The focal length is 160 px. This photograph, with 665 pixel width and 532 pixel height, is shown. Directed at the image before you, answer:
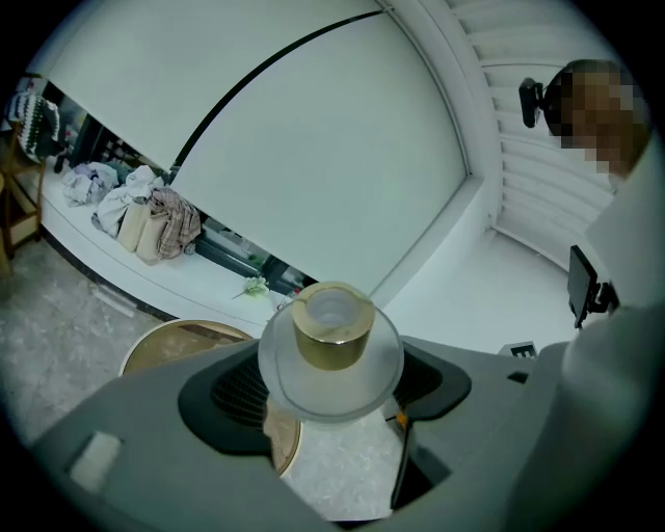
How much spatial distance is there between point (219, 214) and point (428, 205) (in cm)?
164.1

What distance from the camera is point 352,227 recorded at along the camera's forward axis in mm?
1096

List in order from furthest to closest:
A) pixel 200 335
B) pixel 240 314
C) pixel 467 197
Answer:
pixel 467 197 → pixel 240 314 → pixel 200 335

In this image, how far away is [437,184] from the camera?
122.0 centimetres

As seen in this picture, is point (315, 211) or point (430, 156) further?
point (430, 156)

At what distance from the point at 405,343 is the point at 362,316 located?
1.65 inches

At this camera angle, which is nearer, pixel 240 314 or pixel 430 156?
pixel 240 314

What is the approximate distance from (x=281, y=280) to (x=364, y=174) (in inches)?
41.46

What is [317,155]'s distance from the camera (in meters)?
0.776

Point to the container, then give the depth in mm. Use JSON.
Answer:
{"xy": [330, 353], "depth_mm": 69}

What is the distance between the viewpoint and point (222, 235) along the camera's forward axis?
1.184m

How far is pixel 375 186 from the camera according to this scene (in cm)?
100.6

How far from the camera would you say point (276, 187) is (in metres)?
0.784

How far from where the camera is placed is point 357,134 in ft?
2.581

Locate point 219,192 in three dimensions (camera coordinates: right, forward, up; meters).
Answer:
(-0.577, 0.675, 0.366)

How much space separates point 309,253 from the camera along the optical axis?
3.483 feet

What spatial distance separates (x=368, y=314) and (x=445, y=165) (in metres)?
1.769

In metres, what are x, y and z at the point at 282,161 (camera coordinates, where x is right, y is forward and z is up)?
(-0.260, 0.726, 0.537)
